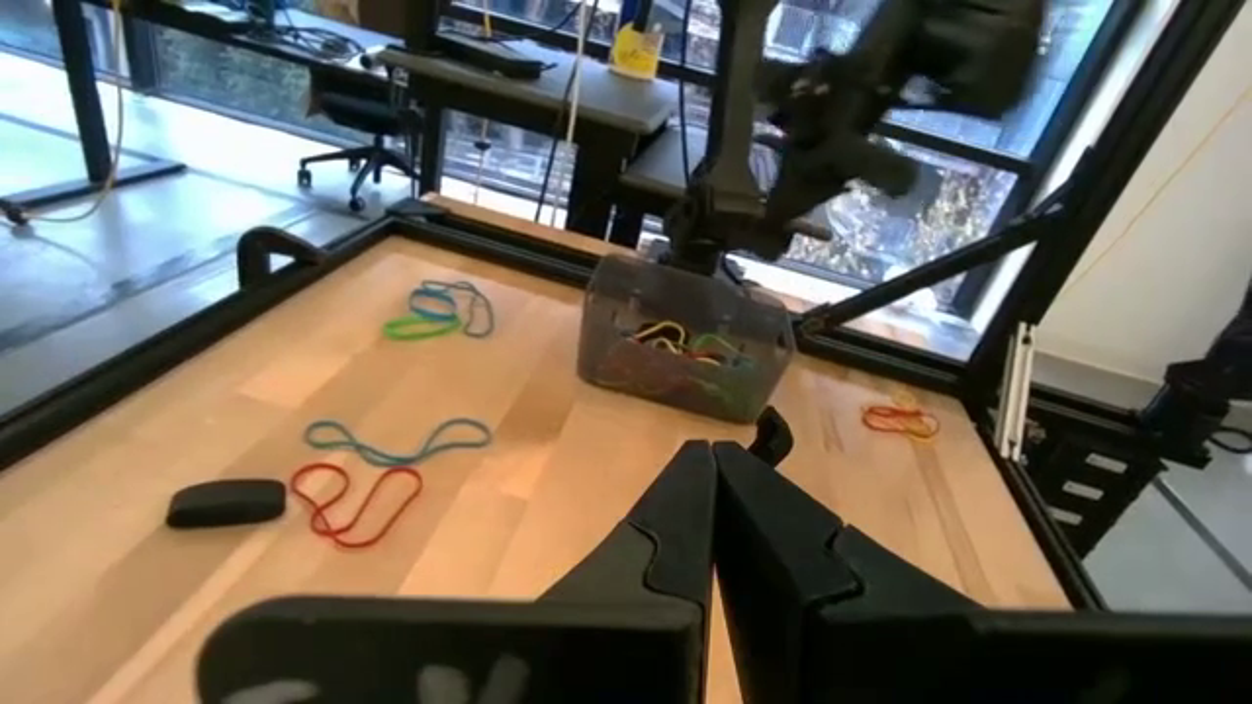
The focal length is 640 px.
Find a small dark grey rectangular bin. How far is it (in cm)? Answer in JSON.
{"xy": [697, 329], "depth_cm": 67.4}
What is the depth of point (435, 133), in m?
2.15
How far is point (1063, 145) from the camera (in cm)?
299.7
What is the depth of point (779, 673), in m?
0.07
